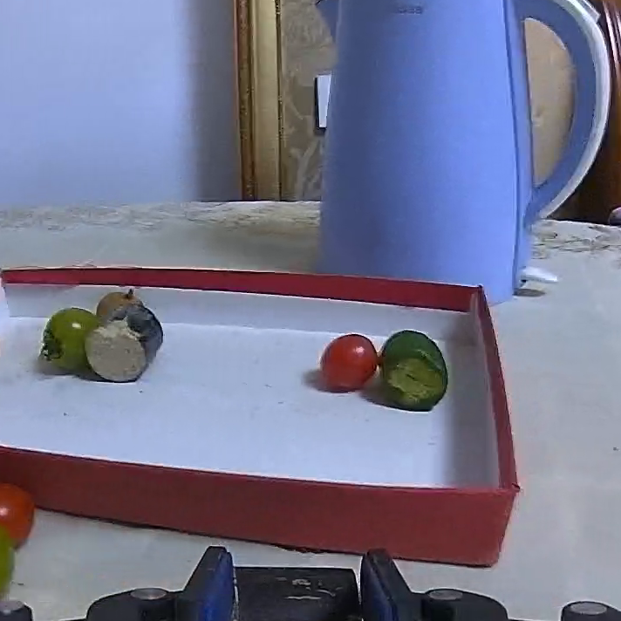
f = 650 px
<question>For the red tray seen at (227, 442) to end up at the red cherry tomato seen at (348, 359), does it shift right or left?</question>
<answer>right</answer>
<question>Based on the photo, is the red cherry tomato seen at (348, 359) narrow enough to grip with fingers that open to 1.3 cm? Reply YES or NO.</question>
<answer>NO</answer>
